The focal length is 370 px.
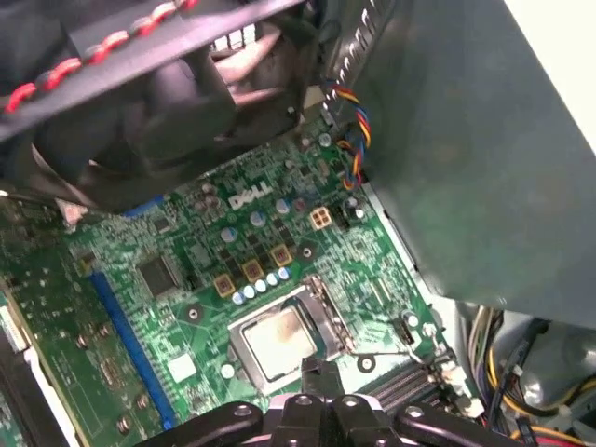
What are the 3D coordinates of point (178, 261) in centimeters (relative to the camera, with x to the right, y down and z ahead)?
(-7.0, 2.0, 21.6)

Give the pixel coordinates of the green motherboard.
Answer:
(178, 280)

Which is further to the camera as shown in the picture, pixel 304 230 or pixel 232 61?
pixel 304 230

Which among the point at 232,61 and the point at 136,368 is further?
the point at 136,368

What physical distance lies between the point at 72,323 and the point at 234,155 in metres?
0.11

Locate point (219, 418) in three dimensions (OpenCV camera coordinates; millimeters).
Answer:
(-21, 50, 96)

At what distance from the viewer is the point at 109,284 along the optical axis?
21.1cm

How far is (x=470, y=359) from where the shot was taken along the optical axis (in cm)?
22.5

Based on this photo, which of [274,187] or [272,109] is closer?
[272,109]

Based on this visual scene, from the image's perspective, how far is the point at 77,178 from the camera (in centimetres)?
12.5

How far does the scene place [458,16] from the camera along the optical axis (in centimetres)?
10.6

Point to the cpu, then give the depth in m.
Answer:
[277,340], 0.210 m

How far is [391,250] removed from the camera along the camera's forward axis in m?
0.23

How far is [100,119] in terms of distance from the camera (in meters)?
0.11

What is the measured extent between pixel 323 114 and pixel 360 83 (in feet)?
0.18

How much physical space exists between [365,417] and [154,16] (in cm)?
10.9

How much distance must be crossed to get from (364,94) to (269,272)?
0.11 meters

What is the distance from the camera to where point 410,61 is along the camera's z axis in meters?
0.14

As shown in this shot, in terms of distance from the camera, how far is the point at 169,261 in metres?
0.21
